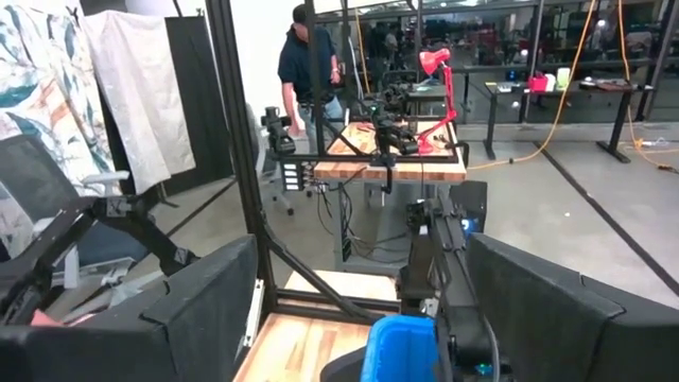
Prompt: Is the point at [93, 84] more in the foreground than the point at [537, 306]? Answer yes or no.
Response: No.

Prompt: Is the point at [68, 276] more in the foreground than the point at [619, 159]? Answer yes or no.
Response: Yes.

Prompt: Is the point at [483, 129] more in the foreground than the point at [516, 88]? Answer yes or no.
Response: No.

Prompt: Is it more than 2 m from the camera to the point at [553, 155]? Answer yes or no.
Response: Yes.

Prompt: Estimate, in the real 3D scene, the distance from the point at [93, 84] to the point at [516, 88]. In m, please. Digits only.
Response: 4.28

